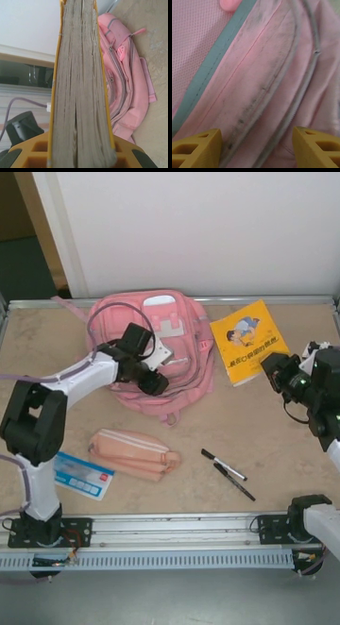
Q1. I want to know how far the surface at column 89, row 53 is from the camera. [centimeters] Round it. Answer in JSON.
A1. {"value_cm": 7}

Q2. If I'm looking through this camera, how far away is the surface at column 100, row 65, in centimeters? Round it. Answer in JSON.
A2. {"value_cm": 7}

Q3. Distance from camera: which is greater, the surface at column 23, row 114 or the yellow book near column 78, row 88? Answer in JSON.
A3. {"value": "surface at column 23, row 114"}

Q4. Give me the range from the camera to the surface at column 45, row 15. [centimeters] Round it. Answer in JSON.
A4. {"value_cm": 55}

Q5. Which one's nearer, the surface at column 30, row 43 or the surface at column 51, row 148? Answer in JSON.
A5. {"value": "surface at column 51, row 148"}

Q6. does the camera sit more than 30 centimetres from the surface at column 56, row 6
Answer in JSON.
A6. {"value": true}

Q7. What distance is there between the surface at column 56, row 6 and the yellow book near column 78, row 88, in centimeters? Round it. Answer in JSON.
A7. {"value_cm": 56}

